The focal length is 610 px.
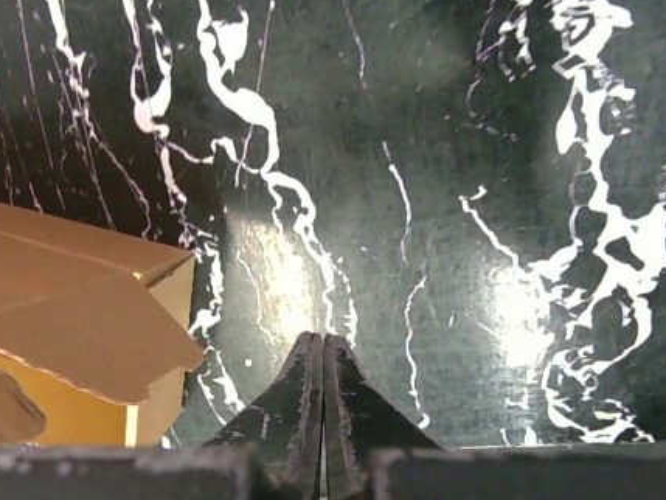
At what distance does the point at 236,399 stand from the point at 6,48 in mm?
198

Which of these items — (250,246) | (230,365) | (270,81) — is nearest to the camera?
(270,81)

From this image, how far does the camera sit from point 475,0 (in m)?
0.228

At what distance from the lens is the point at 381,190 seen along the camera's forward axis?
25.8 centimetres

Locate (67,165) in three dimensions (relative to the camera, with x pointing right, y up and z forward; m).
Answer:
(-0.126, 0.040, 0.289)

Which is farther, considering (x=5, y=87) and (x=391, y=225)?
(x=5, y=87)

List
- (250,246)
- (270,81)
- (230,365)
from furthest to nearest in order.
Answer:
1. (230,365)
2. (250,246)
3. (270,81)

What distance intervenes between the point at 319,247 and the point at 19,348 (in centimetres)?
14.0

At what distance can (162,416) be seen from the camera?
0.291m

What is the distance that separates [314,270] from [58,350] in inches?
5.11

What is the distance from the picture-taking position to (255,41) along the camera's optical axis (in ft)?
0.824

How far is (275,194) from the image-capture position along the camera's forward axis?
26.9cm

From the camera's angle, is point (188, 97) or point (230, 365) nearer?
point (188, 97)

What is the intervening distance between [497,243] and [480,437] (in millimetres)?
96

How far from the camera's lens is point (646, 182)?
0.763ft

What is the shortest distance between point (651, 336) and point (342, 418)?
0.207 metres

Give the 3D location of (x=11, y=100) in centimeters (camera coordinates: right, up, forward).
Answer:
(-15.1, 7.0, 28.6)

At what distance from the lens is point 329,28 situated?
24.3 cm

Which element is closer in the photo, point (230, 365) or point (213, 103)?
point (213, 103)

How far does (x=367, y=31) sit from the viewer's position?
24.0 centimetres

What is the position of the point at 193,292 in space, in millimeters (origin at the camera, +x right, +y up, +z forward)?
(-68, -21, 294)

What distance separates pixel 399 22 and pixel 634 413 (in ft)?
0.631

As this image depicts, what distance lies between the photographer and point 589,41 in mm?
223
